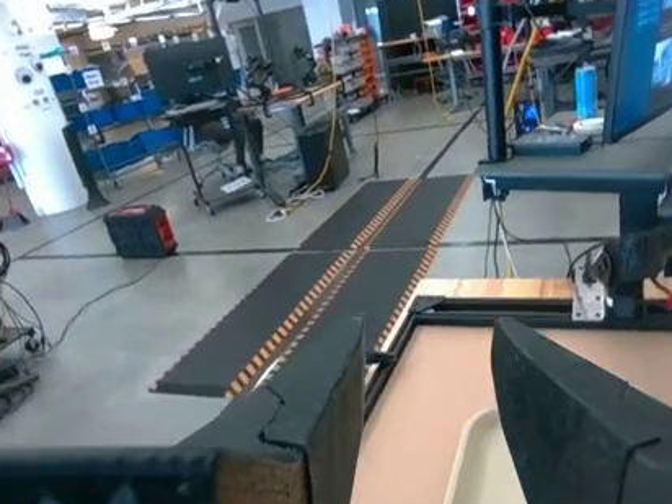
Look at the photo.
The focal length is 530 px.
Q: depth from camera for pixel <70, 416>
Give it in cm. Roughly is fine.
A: Approx. 278 centimeters.
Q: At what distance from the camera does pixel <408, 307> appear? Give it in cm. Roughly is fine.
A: Approx. 107 centimeters.
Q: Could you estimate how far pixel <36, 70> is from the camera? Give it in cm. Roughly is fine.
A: Approx. 632 centimeters.
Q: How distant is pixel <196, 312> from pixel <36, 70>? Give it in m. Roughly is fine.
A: Approx. 4.50 meters.
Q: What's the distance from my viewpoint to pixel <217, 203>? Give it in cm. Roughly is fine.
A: Approx. 583 centimeters.
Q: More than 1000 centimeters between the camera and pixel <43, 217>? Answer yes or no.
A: No.
